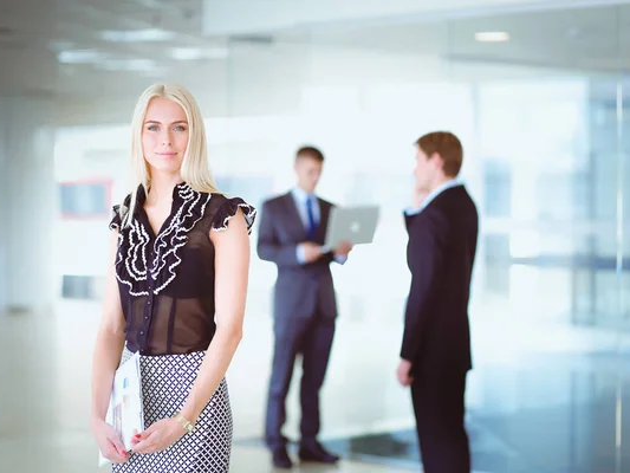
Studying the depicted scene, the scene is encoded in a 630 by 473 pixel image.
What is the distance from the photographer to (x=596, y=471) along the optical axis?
595 centimetres

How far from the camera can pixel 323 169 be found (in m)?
6.60

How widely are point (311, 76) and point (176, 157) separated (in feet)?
13.1

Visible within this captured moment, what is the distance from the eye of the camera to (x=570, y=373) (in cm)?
603

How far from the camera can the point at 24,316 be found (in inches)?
285

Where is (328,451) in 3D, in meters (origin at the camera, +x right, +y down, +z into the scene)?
(0.08, 1.32, 6.68)

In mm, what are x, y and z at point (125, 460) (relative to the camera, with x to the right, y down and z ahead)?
(-476, 564, 2742)

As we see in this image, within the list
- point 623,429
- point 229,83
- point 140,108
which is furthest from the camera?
point 229,83

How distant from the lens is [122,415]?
2.73 metres

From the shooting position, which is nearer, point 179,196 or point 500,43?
point 179,196

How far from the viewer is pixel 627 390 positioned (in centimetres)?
591

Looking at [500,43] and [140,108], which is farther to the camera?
[500,43]

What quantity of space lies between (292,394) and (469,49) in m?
2.34

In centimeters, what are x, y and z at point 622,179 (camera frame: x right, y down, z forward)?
(166, -31, 588)

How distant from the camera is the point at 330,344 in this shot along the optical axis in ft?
21.6

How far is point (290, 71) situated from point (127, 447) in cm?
439

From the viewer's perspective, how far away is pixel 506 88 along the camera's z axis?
20.3ft

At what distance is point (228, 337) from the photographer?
2645 millimetres

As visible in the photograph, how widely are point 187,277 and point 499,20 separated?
155 inches

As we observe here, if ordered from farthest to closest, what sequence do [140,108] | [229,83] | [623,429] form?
[229,83] > [623,429] > [140,108]

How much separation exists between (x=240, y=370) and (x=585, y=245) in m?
2.31

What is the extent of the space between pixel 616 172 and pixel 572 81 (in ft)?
1.85

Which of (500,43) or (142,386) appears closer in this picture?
(142,386)
